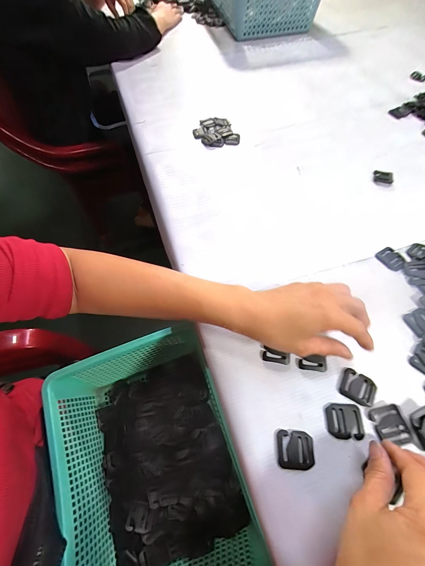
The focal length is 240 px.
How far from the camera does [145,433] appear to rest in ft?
1.23

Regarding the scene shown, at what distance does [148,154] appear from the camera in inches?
17.84

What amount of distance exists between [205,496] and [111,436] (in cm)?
16.3

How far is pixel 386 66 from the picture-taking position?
2.016ft

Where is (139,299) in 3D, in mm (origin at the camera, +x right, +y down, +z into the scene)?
(-74, 17, 247)

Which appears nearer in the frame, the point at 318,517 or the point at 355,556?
the point at 355,556

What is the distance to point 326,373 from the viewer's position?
10.58 inches

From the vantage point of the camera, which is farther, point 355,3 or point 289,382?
point 355,3

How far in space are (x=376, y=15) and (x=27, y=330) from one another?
5.100ft

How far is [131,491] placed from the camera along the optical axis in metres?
0.34

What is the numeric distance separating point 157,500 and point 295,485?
0.22 meters

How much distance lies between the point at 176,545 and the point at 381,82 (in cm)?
99.7

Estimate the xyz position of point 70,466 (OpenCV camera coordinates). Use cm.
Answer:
(-18.4, 23.8, 31.4)

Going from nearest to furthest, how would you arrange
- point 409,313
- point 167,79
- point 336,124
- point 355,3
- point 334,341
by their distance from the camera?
point 334,341 < point 409,313 < point 336,124 < point 167,79 < point 355,3

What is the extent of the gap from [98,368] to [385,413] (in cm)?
37.1

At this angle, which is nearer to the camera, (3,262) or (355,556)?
(355,556)

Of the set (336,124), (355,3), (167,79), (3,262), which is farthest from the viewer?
(355,3)

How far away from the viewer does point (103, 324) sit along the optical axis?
486 millimetres

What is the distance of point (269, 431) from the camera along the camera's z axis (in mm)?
243

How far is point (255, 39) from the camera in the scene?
0.77 metres

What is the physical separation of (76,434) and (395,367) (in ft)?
1.39

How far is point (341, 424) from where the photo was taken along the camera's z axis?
0.24m

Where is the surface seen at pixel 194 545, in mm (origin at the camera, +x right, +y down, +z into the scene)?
(-24, 356, 329)
